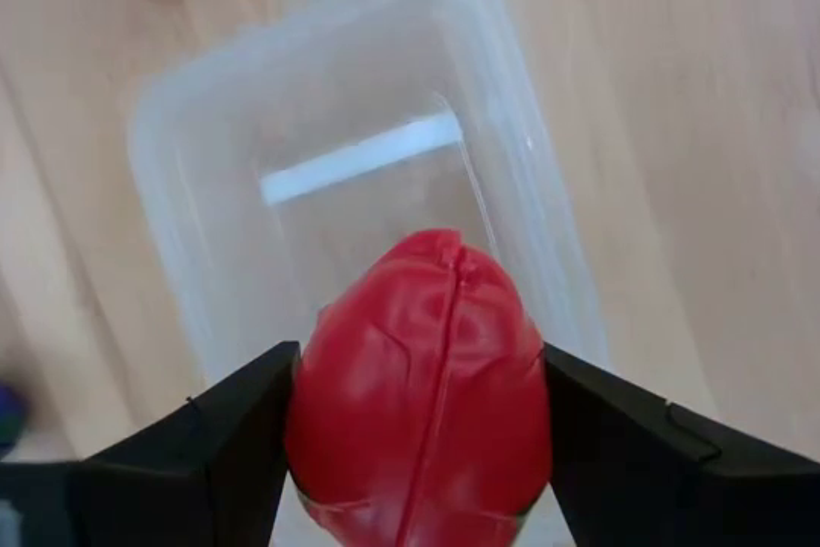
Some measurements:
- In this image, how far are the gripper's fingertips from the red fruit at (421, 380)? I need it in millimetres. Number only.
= 40
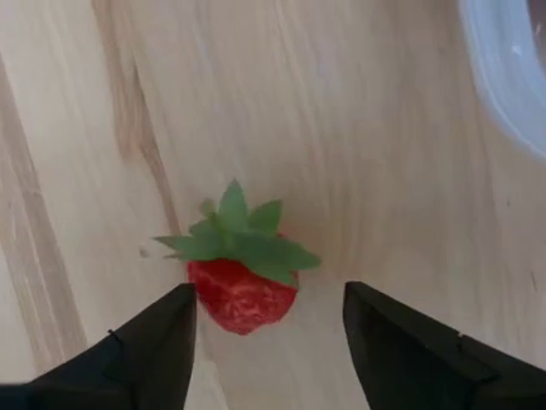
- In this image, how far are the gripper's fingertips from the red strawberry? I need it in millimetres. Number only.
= 8
